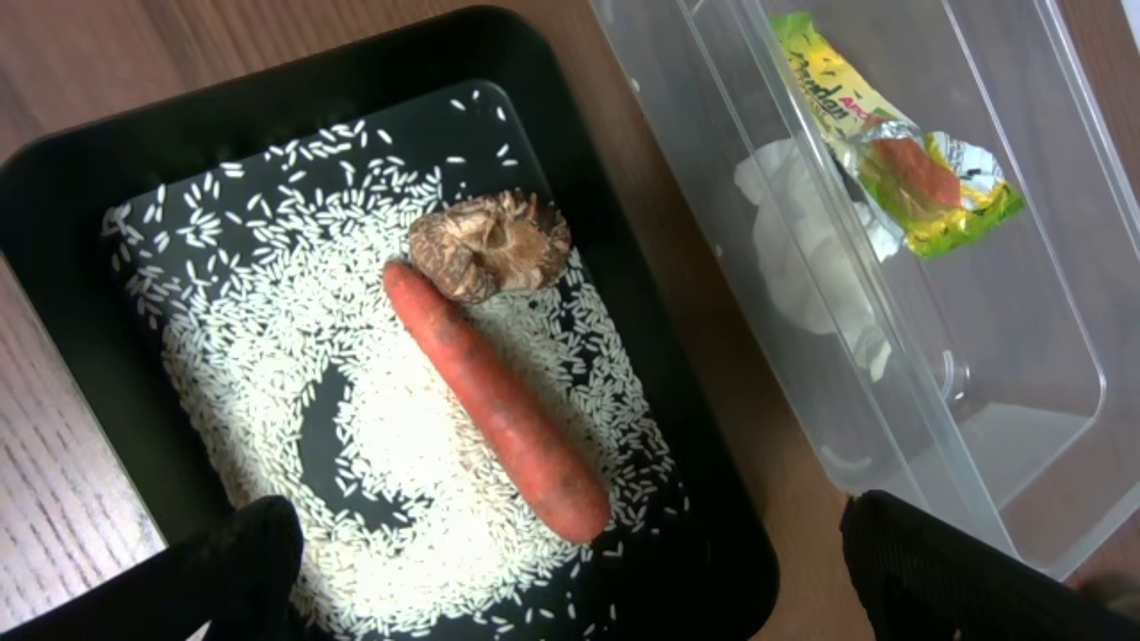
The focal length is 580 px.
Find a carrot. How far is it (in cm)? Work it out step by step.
Location: (560, 486)
Edges: (385, 265), (598, 535)
Apparent size = sqrt((598 - 385)**2 + (535 - 265)**2) = 344 px
Real size ~ 13.6 cm
Depth = focal length * real size / apparent size = 580 * 13.6 / 344 = 22.9 cm
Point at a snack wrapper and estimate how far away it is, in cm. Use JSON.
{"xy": [928, 175], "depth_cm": 23.0}
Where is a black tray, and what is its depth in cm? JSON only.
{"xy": [89, 168], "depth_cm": 18.8}
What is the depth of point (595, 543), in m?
0.26
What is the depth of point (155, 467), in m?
0.19
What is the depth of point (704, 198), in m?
0.26
